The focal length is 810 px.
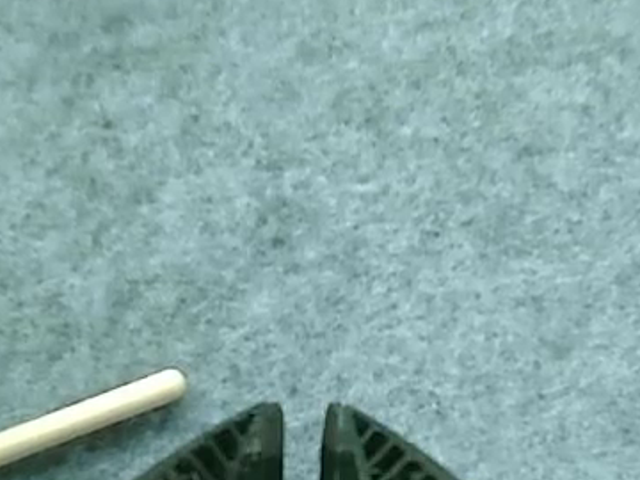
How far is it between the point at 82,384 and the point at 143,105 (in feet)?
0.259

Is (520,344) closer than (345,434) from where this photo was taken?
No

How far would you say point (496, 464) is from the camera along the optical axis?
214 mm

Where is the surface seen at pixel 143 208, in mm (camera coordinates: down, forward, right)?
(-9, 223, -49)

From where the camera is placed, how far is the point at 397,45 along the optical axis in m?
0.235

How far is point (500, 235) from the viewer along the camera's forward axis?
0.227 m

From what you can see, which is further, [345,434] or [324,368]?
[324,368]

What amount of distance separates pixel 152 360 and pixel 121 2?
0.102 metres

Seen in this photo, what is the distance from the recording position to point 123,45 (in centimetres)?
23.1

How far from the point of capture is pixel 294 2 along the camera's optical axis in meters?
0.236

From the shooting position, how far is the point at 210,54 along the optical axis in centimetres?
23.2

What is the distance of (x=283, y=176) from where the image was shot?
8.92 inches

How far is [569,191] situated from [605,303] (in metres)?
0.033

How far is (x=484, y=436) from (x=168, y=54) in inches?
5.42

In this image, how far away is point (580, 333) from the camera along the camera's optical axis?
8.75 inches

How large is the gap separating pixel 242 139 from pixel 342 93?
1.23 inches

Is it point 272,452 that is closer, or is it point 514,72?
point 272,452

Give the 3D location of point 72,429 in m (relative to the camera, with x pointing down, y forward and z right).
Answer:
(0.047, 0.200, -0.062)

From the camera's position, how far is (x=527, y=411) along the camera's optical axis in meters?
0.217

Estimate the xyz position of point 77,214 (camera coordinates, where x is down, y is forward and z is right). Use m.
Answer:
(-0.007, 0.222, -0.067)

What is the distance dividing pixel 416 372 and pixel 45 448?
0.328ft
